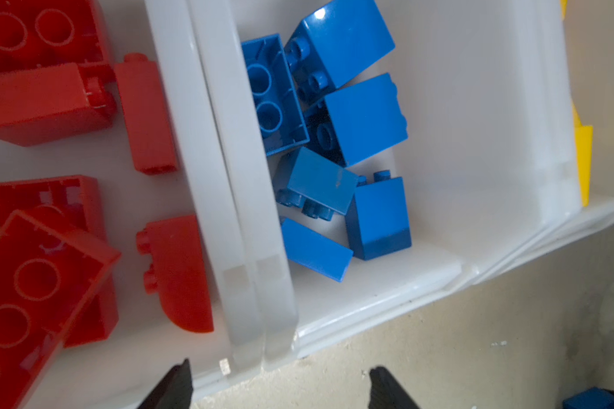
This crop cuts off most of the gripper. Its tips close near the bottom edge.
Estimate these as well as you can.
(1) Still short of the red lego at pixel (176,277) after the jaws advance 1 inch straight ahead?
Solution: Yes.
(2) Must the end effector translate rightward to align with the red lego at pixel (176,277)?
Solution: No.
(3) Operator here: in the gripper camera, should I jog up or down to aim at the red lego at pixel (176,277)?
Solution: Up.
